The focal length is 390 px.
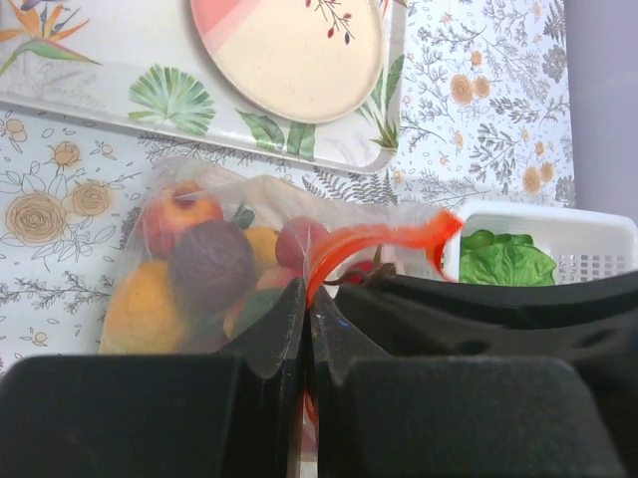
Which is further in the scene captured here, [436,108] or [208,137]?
[436,108]

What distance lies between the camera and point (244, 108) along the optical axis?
0.37 m

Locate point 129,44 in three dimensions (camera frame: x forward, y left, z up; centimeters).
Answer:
(32.4, 15.3, 16.6)

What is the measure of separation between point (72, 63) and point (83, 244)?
0.14 meters

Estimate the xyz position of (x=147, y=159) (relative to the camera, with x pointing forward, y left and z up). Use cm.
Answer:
(33.8, 14.2, 7.2)

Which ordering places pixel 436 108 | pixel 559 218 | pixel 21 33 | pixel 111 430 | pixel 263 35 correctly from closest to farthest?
1. pixel 111 430
2. pixel 21 33
3. pixel 263 35
4. pixel 559 218
5. pixel 436 108

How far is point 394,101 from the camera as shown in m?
0.44

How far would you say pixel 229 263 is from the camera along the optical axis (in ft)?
0.93

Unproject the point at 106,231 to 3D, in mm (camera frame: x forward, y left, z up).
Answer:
(323, 171, 9)

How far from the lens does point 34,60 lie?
296mm

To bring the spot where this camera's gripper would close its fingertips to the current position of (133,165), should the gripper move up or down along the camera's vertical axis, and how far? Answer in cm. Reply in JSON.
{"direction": "up", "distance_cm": 8.4}

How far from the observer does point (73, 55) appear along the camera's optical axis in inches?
12.06

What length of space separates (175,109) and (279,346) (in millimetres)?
315

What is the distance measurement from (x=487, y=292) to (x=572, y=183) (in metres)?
0.62

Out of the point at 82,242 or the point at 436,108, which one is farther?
the point at 436,108

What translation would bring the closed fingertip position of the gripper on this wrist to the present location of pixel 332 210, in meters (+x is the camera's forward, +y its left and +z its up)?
(0.265, -0.024, 0.052)

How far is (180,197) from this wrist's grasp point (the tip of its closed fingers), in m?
0.20

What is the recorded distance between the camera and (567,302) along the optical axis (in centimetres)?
10.8

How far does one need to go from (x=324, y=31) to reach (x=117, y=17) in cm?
19.4

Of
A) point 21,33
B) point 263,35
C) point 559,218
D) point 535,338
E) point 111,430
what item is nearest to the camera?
point 111,430

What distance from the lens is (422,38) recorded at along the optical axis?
47.9 centimetres

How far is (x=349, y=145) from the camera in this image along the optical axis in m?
0.43

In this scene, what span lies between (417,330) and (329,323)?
41mm

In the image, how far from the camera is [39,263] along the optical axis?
30.2cm

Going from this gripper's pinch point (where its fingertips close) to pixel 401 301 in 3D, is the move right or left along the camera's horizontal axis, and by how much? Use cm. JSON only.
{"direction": "right", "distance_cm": 3.5}

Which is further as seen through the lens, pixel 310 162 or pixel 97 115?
pixel 310 162

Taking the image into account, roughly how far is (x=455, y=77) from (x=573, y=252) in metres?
0.31
